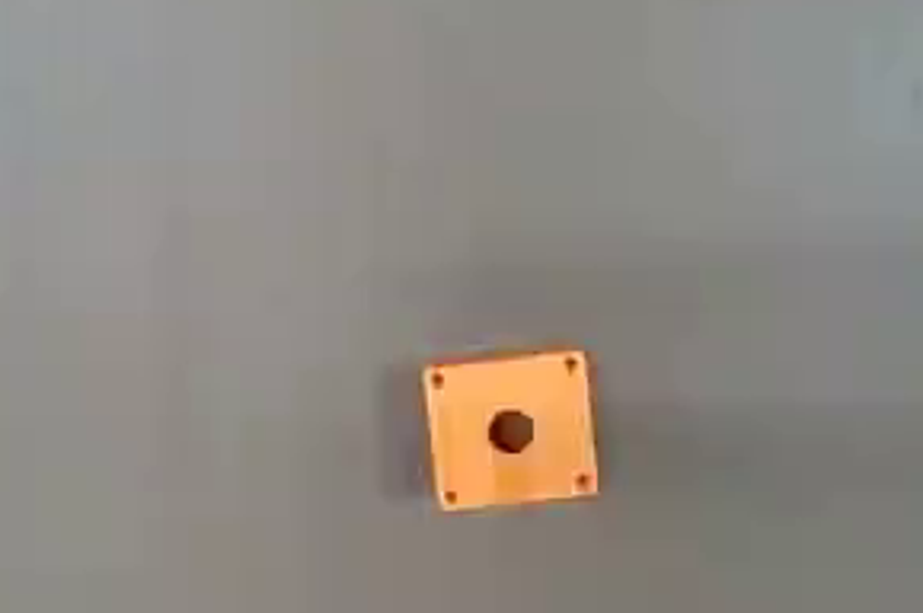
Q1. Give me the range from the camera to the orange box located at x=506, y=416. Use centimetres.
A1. roughly 59.8 centimetres

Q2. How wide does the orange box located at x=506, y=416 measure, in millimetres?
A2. roughly 79 millimetres

